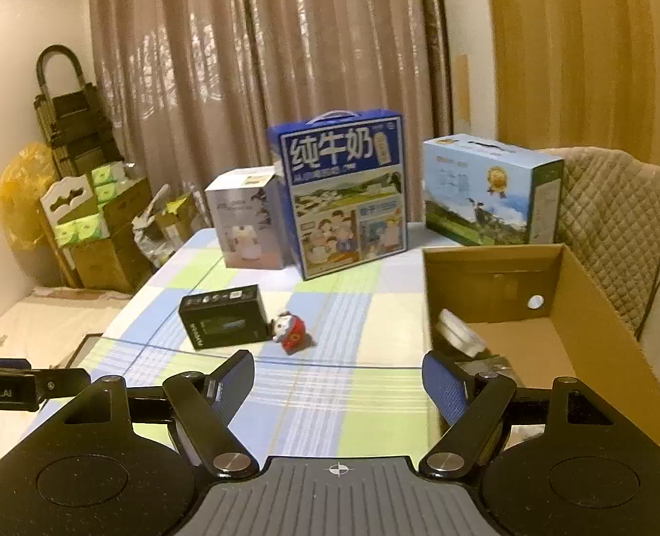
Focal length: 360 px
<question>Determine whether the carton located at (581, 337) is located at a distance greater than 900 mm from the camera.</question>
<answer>No.</answer>
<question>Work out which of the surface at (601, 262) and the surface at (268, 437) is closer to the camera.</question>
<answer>The surface at (268, 437).</answer>
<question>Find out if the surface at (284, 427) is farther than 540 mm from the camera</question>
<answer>No.</answer>
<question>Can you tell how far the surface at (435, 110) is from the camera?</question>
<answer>1419 mm.</answer>
